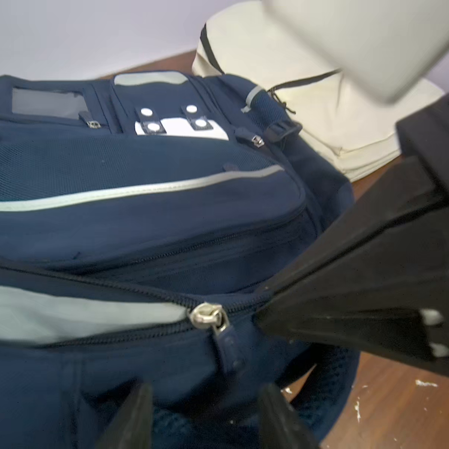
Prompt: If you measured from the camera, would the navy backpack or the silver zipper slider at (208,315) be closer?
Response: silver zipper slider

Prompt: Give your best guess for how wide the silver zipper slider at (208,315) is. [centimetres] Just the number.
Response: 1.4

